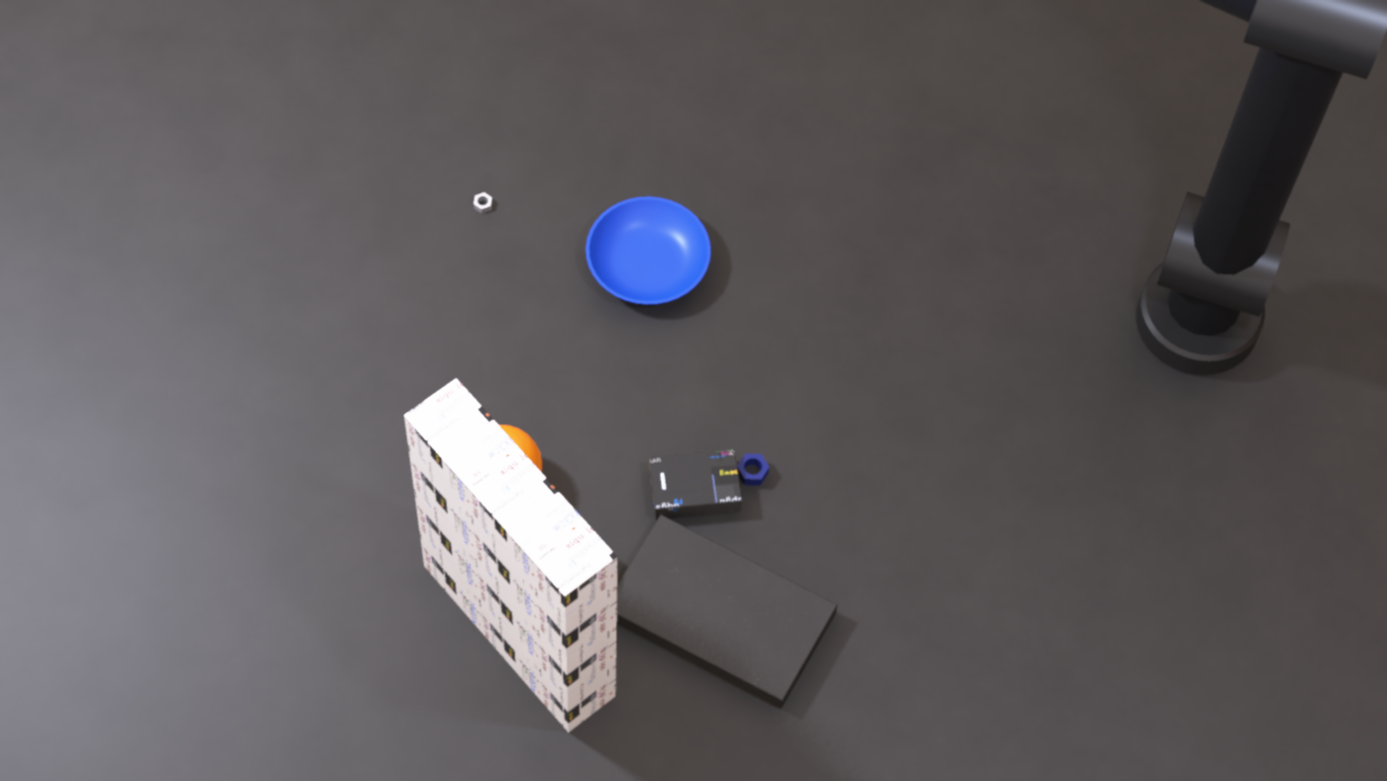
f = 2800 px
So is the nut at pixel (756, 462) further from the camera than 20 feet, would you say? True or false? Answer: false
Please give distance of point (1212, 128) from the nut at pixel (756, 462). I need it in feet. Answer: 1.9 feet
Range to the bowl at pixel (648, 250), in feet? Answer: 8.8 feet
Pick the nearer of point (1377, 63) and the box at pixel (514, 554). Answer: the box at pixel (514, 554)
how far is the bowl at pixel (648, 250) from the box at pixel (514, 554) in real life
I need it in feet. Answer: 1.7 feet
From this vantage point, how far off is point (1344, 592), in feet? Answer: 8.3 feet
